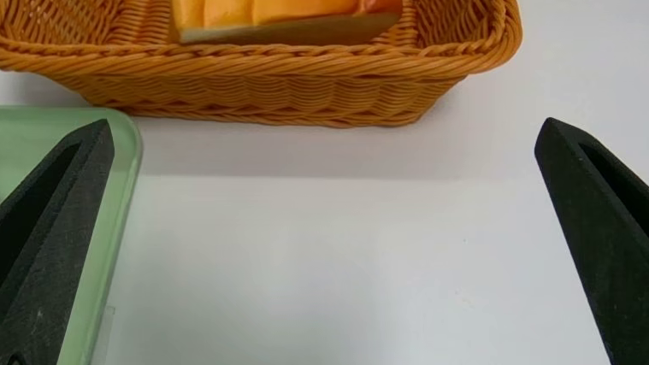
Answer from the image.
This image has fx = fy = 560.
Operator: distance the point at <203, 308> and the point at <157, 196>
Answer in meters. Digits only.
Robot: 0.079
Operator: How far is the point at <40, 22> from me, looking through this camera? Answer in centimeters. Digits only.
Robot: 32.9
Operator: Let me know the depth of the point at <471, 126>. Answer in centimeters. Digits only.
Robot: 36.9
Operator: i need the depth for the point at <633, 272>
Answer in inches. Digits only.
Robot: 3.4
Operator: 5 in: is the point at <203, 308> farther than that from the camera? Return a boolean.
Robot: true
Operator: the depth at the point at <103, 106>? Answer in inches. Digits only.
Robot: 13.9
